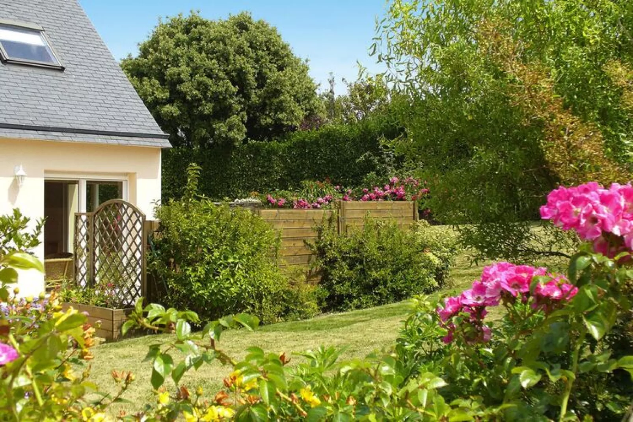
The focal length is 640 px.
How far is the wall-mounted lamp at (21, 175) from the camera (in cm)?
1118.0
